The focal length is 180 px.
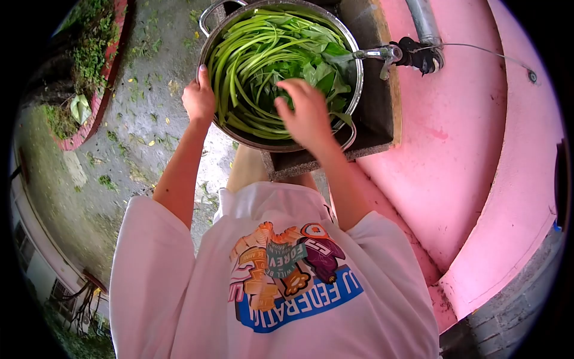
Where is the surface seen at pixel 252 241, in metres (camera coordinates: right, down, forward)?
(-0.047, 0.074, 0.229)

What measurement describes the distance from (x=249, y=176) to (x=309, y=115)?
0.369m

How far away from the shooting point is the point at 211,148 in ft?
4.152

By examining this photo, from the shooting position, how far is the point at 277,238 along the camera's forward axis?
301 millimetres

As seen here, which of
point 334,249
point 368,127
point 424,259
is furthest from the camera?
point 368,127

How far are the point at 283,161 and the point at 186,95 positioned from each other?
0.362 m

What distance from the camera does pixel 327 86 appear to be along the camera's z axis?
341 mm

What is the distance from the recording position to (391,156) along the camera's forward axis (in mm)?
617

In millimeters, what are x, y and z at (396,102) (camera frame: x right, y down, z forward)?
(328, -251, 451)

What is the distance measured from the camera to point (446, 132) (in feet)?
1.009

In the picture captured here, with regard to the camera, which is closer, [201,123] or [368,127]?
[201,123]

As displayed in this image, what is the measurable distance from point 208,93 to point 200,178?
4.043 feet

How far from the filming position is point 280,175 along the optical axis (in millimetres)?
542

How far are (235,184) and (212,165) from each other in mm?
852

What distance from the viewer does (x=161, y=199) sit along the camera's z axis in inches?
8.57

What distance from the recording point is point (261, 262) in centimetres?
20.0

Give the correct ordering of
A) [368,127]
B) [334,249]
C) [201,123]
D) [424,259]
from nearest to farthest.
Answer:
[334,249] < [201,123] < [424,259] < [368,127]

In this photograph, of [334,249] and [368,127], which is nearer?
[334,249]

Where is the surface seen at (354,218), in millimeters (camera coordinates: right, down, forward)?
(118, 60, 313)

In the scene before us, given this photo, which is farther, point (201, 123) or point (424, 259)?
point (424, 259)

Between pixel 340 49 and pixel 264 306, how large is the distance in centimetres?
47.4

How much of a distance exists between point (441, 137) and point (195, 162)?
545 mm

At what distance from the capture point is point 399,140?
51.6 centimetres
